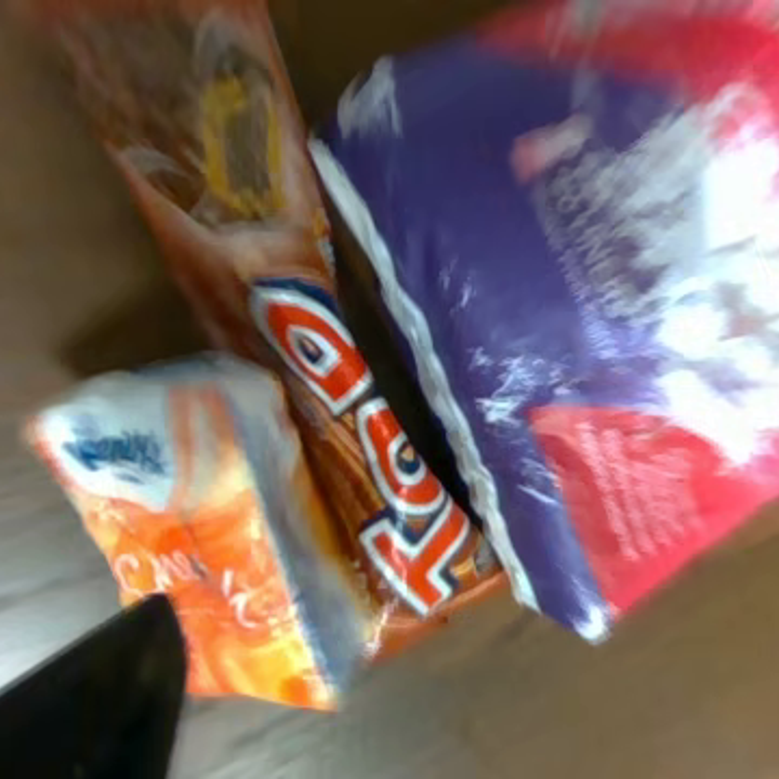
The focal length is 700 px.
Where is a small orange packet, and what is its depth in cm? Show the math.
Pixel: (165, 444)
Edge pixels: (129, 372), (327, 708)
Size in pixels = sqrt((327 - 129)**2 + (708 - 372)**2) = 390 px
Physical size ~ 8.8 cm
Depth = focal length * physical size / size in pixels = 700 * 8.8 / 390 = 15.8 cm
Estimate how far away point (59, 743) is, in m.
0.07
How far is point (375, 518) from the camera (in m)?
0.17
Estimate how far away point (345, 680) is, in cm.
16.4
